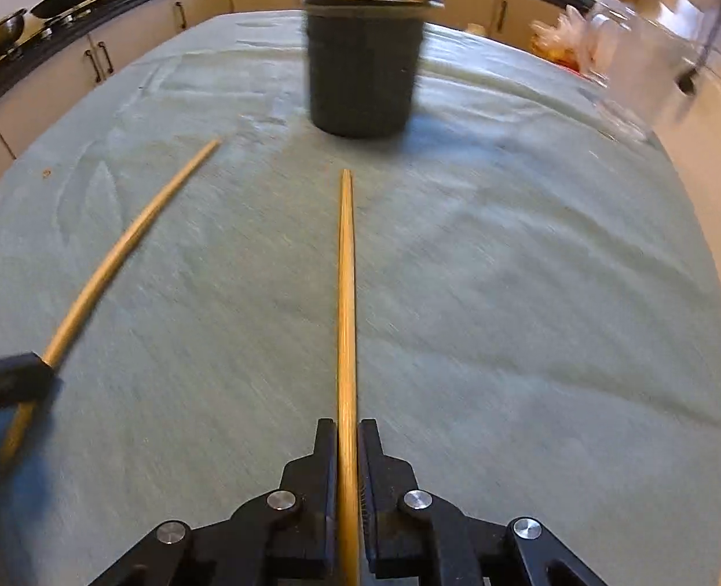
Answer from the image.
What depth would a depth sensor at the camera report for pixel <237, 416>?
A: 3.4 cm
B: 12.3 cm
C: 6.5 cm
B
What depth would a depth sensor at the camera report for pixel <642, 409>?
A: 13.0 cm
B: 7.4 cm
A
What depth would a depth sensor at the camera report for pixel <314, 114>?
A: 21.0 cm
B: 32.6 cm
A
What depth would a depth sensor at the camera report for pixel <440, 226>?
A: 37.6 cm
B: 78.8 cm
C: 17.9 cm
C
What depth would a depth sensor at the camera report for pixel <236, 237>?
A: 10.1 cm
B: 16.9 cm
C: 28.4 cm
B
